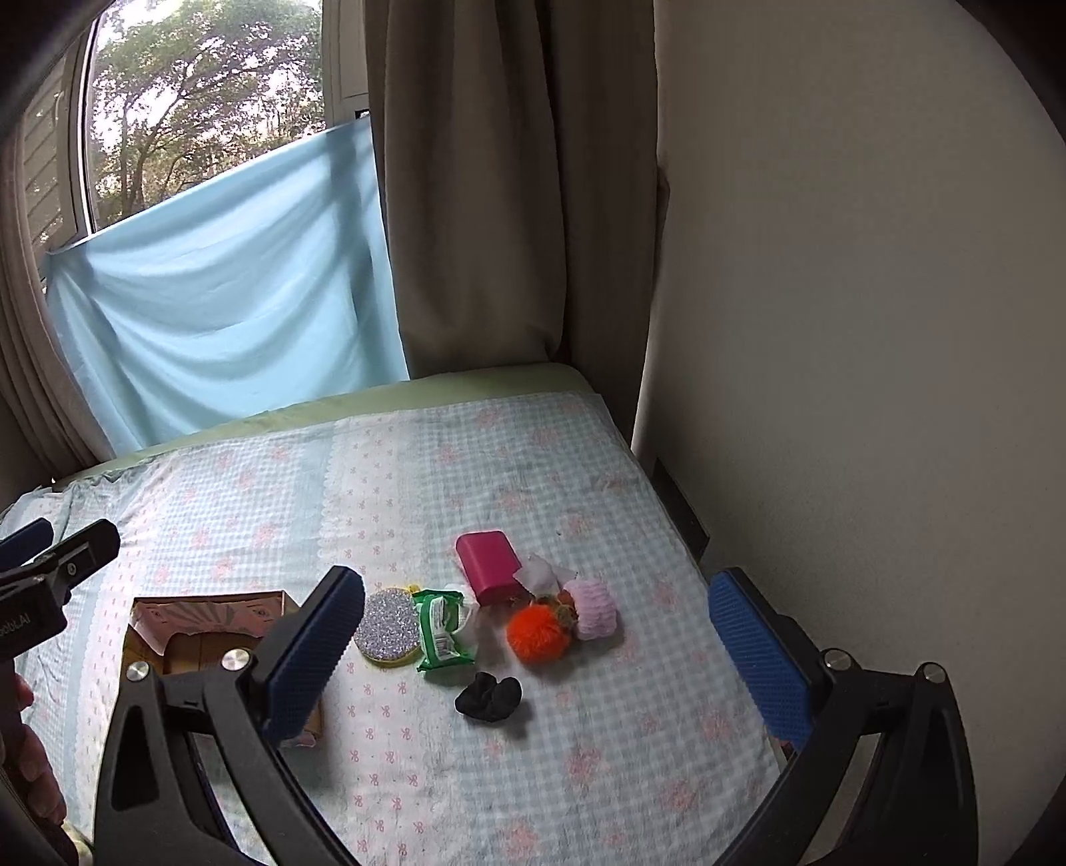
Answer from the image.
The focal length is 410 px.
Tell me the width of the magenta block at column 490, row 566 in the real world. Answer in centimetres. 7.3 centimetres
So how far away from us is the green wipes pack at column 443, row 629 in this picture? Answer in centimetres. 43.8 centimetres
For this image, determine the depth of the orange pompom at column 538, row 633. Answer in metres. 0.435 metres
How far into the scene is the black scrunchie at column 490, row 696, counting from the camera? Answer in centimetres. 39.7 centimetres
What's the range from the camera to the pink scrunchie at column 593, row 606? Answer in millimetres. 466 millimetres
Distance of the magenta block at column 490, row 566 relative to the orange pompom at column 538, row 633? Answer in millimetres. 114 millimetres
